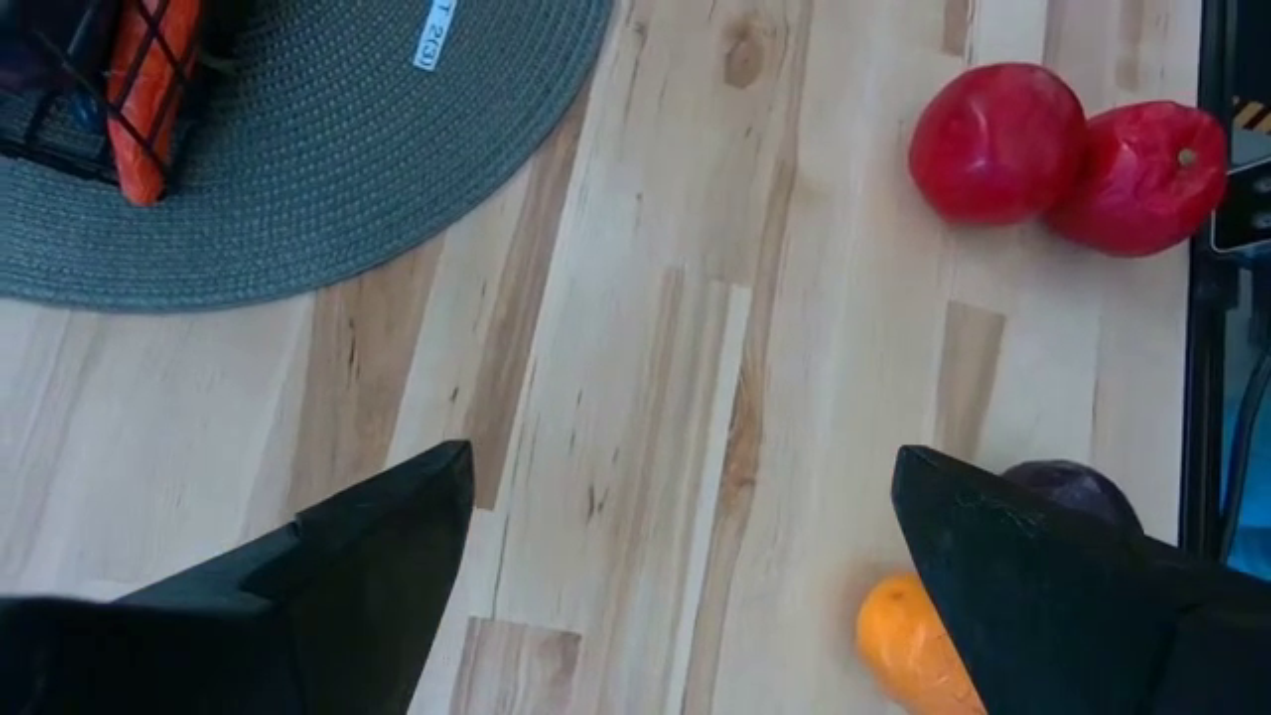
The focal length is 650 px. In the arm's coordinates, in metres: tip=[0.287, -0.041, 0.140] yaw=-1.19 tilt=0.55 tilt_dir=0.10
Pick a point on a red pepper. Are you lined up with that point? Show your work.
Red pepper: at (1144, 195)
Where the gripper would land: (601, 477)
Offset right in the picture ≈ 0.217 m
Offset up in the picture ≈ 0.115 m
Picture right, in the arm's axes = (cos(yaw), sin(yaw)) = (cos(-1.19), sin(-1.19)) = (0.372, -0.928)
Picture up, in the arm's axes = (-sin(yaw), cos(yaw)) = (0.928, 0.372)
Move = offset right × picture right + offset up × picture up = 0.217 × (0.372, -0.928) + 0.115 × (0.928, 0.372) = (0.187, -0.159) m
Goal = tip + move = (0.287, -0.041) + (0.187, -0.159) = (0.474, -0.200) m
Distance to move = √(0.187² + (-0.159)²) = 0.245 m
Lined up (within 0.02 m)? 0.245 ≥ 0.02, so no
